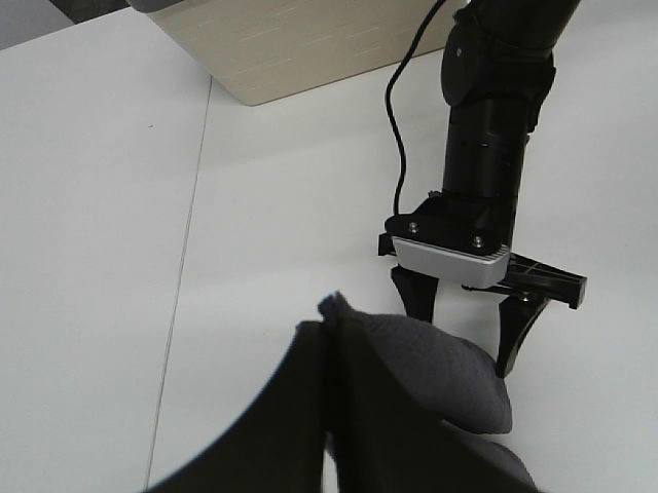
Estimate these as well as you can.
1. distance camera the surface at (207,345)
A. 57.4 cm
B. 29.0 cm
A. 57.4 cm
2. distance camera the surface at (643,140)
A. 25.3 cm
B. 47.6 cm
B. 47.6 cm
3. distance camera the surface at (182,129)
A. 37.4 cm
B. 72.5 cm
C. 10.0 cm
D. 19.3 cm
B. 72.5 cm
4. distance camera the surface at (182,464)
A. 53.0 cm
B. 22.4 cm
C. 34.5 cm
A. 53.0 cm
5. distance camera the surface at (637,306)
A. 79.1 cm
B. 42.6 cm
B. 42.6 cm
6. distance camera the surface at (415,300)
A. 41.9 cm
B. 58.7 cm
A. 41.9 cm
